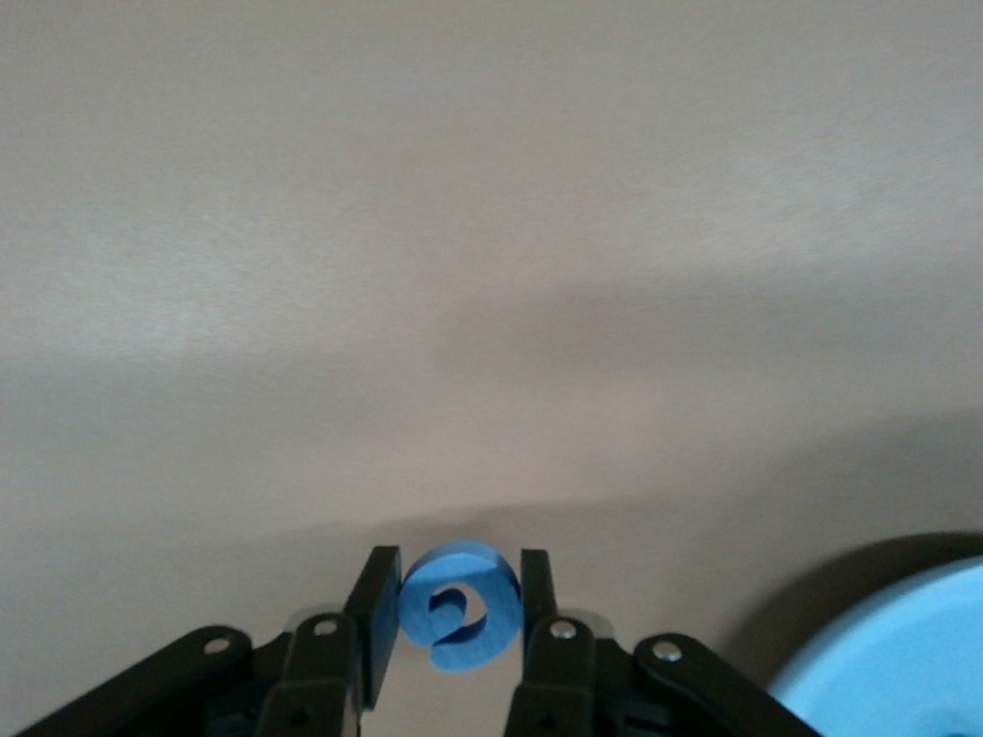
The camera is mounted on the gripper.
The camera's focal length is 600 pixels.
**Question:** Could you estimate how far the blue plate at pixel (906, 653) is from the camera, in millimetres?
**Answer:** Approximately 187 millimetres.

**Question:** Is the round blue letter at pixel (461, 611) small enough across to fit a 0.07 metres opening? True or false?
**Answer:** true

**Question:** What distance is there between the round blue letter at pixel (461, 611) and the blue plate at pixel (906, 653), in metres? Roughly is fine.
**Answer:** Estimated: 0.15 metres.

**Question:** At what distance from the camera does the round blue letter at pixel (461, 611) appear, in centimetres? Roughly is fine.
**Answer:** I'd say 15 centimetres.

